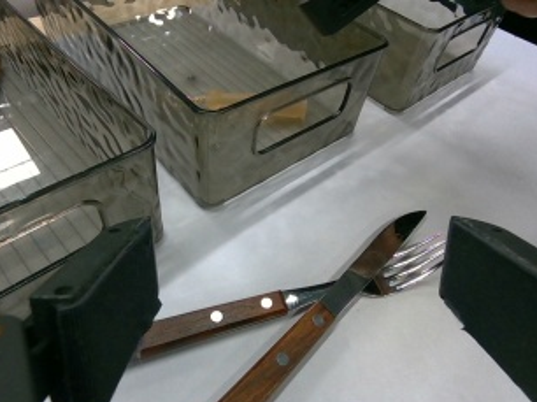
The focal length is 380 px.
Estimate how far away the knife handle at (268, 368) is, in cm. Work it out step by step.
Actual span ≈ 1.5 cm
Endpoints: (259, 359), (283, 383)
Span in pixels = √((283 − 259)² + (383 − 359)²) = 34 px
Distance = focal length × actual span / span in pixels = 380 × 1.5 / 34 = 16.8 cm
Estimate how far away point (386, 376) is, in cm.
18.9
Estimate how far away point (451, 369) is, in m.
0.195
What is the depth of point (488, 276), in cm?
8.0
